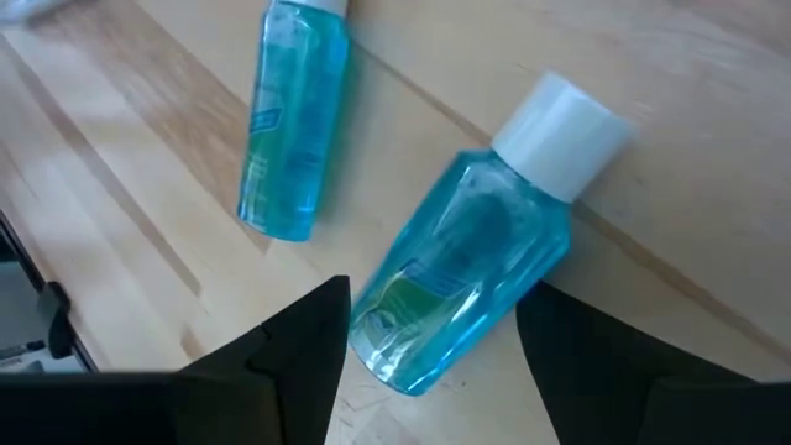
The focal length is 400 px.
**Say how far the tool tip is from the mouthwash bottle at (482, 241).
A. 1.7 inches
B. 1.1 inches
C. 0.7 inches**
B. 1.1 inches

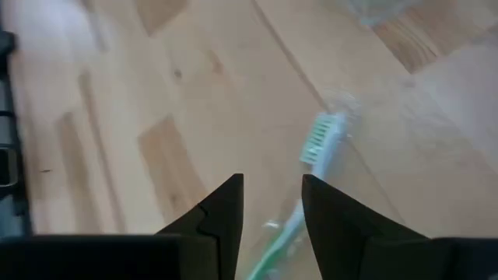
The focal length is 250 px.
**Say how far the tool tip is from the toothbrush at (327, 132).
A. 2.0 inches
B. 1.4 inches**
A. 2.0 inches

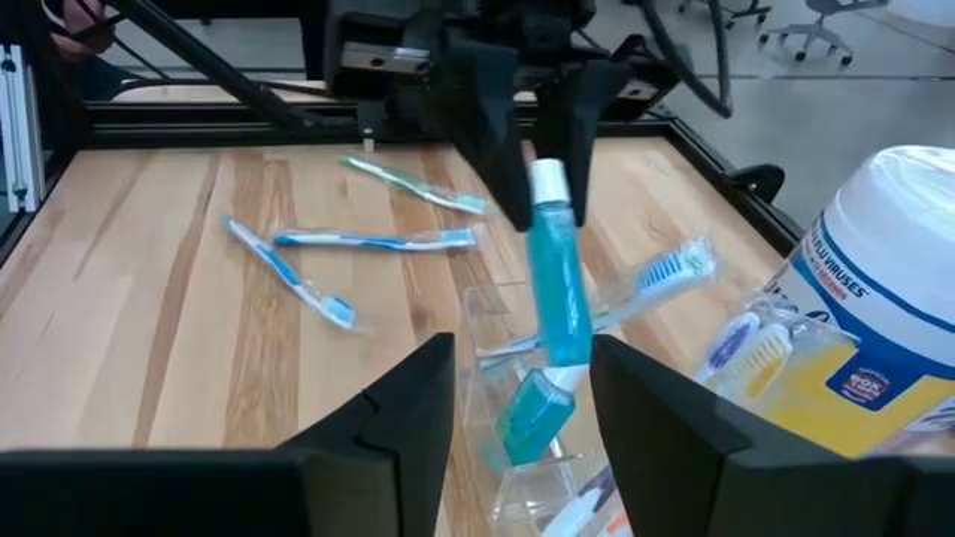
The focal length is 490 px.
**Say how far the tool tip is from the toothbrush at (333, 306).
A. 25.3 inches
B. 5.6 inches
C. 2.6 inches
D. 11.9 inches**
D. 11.9 inches

